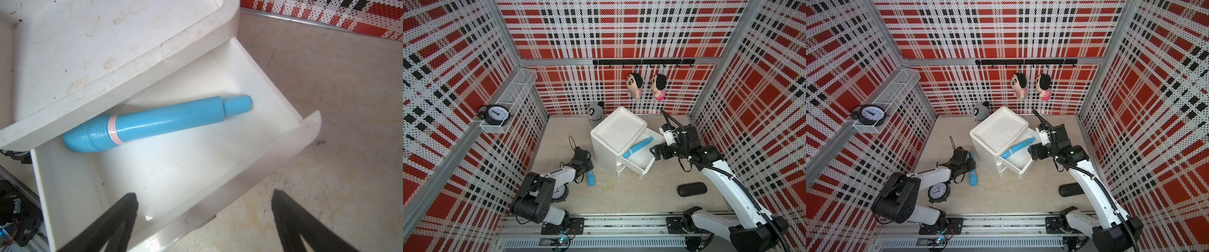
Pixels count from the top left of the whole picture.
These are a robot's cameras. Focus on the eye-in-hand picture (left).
Q: Based on this wrist cam shot, is the blue microphone at pixel x=157, y=122 left of where the TCP is now?
A: yes
Q: Along the approach axis only, how far from the fingertips to the blue microphone at pixel x=157, y=122?
A: The blue microphone at pixel x=157, y=122 is 92 mm ahead.
